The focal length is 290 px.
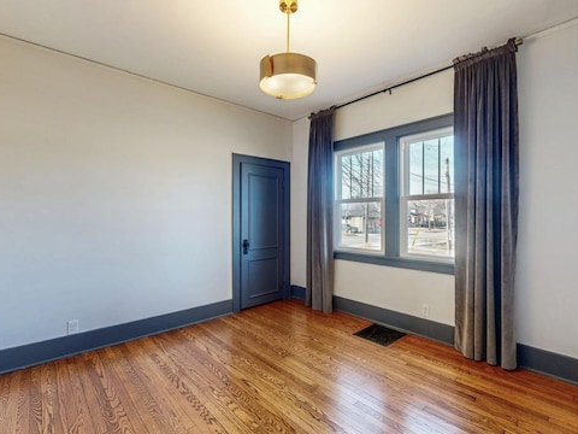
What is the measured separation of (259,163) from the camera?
14.6 feet

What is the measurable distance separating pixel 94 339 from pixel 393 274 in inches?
131

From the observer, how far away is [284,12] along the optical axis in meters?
2.23

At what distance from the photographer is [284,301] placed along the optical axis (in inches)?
183

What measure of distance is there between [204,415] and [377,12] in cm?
322

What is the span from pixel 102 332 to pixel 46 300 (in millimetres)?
605

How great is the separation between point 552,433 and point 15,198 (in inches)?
173

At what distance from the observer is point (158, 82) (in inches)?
136

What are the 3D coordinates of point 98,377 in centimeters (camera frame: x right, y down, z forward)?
(-160, 135, 250)

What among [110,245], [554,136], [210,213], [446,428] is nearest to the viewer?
[446,428]

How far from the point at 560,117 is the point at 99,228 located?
171 inches

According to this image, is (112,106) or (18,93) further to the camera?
(112,106)

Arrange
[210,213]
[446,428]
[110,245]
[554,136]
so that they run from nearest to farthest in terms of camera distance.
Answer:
1. [446,428]
2. [554,136]
3. [110,245]
4. [210,213]

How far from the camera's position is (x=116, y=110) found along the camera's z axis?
3.16 meters

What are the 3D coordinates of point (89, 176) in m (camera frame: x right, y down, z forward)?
(-2.01, -0.41, 3.00)

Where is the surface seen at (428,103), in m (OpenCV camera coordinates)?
(1.54, -1.26, 3.22)

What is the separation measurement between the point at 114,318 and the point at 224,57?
9.60ft

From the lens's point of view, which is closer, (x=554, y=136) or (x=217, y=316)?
(x=554, y=136)

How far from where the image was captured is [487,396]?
2.18 m

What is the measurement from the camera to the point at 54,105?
2.81 metres

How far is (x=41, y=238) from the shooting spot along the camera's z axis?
8.99 ft

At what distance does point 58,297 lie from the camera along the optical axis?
2.82 m

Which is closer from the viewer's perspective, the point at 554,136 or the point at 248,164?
the point at 554,136
